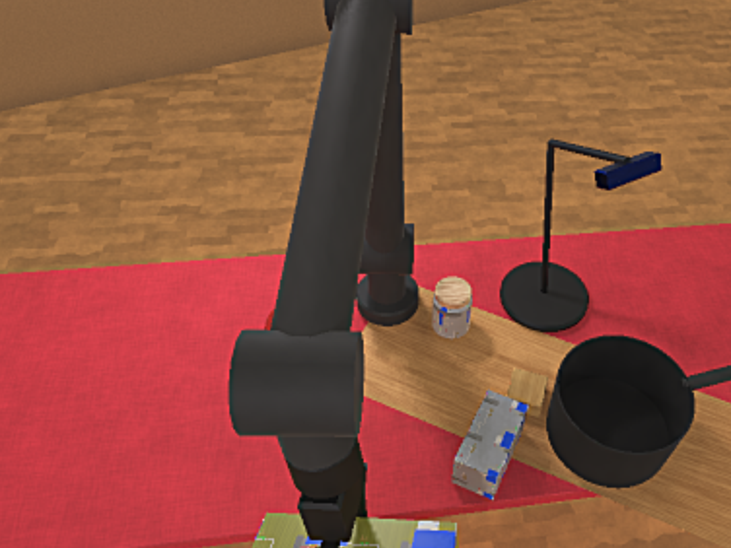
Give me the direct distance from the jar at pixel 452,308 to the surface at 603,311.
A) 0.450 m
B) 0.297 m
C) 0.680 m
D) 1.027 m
B
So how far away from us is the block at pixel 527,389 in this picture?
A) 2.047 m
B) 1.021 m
B
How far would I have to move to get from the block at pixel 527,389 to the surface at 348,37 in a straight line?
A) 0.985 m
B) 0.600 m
B
